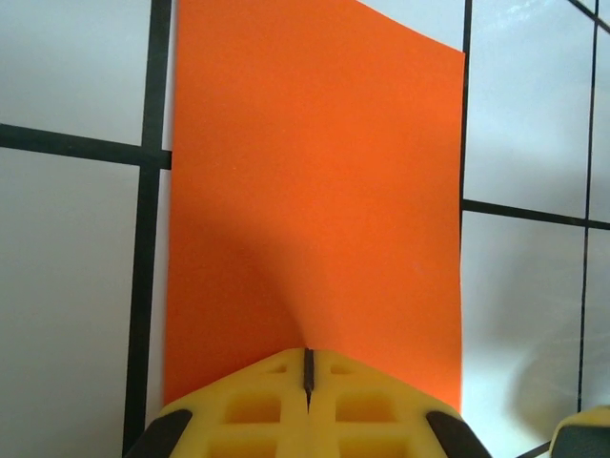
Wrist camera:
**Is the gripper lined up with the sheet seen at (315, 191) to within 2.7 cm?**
nope

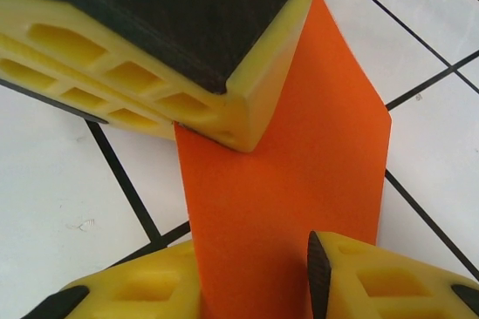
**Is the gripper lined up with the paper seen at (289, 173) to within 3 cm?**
yep

